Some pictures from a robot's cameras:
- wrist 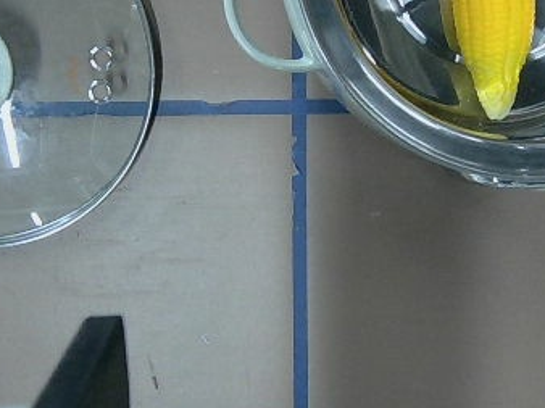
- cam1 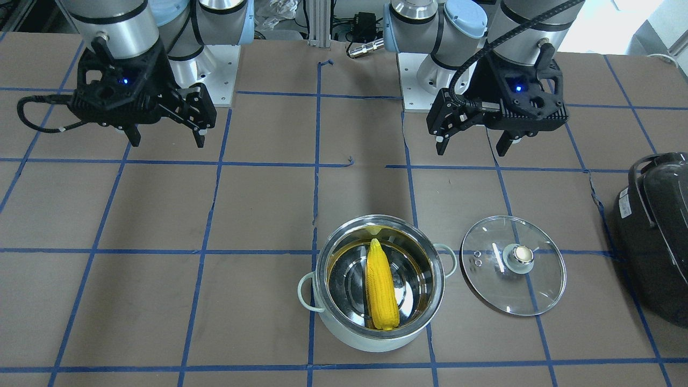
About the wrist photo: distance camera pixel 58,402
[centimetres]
11.6
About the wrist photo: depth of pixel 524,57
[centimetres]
41.6
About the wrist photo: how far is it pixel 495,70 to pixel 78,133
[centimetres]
27.1
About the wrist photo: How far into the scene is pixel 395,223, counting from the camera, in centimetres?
51.0
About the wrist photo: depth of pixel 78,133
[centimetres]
50.4
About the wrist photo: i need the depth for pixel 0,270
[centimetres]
52.7
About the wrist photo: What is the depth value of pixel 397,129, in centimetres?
36.2
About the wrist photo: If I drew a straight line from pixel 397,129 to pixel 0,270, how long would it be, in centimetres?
30.7
